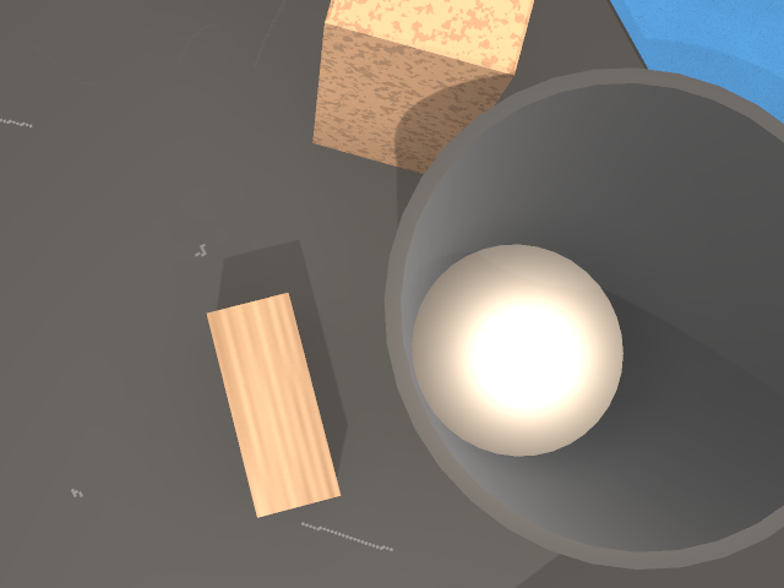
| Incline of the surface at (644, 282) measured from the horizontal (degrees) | 82 |
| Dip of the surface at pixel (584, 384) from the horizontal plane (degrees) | 0 |
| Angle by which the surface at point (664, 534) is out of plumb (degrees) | 8 |
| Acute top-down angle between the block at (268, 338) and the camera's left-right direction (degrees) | 75 |
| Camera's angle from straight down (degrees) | 10 |
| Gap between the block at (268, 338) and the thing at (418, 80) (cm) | 4.7 |
